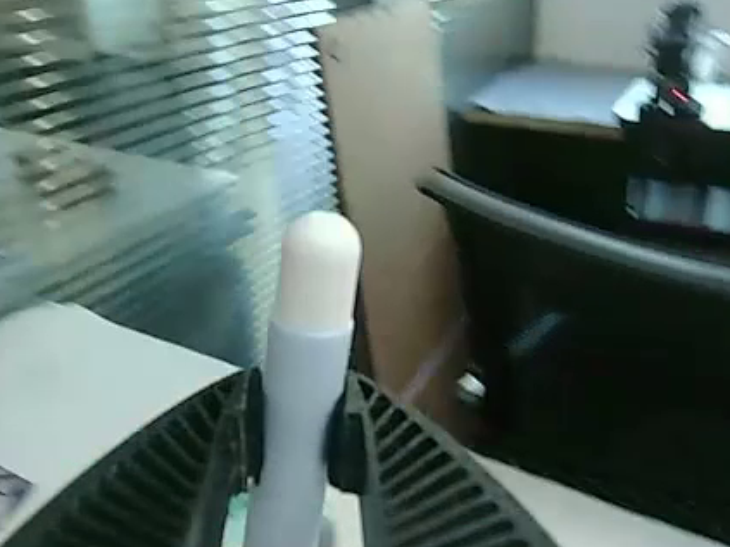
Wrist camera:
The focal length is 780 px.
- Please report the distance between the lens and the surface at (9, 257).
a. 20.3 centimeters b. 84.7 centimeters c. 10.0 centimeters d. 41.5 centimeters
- b
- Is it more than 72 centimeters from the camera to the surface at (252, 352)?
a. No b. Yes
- b
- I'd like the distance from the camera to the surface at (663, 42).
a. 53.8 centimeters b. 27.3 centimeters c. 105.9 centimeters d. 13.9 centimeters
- c
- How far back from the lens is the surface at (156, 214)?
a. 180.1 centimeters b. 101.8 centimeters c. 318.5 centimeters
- b
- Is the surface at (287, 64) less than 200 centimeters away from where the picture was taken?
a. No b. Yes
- b
